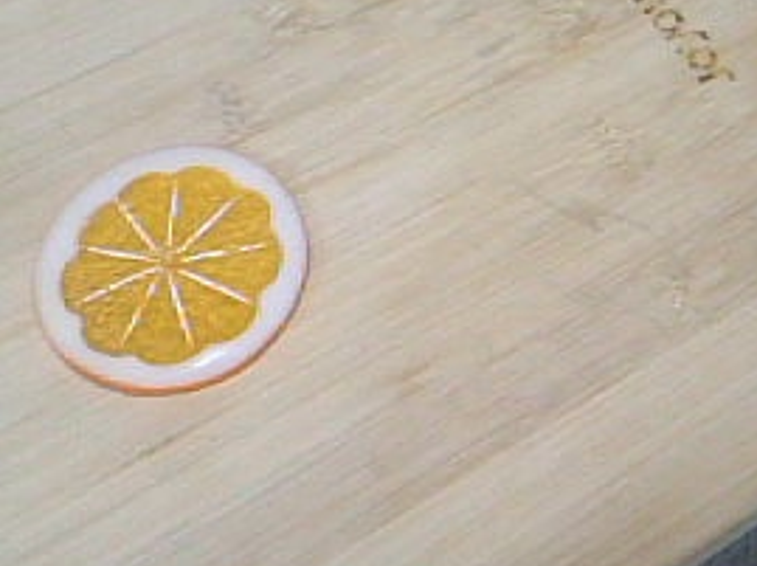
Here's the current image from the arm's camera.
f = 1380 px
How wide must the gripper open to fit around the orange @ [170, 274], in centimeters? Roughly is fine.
That'd be about 6 cm.
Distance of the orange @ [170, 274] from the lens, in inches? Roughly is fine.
It's roughly 12 in from the lens.
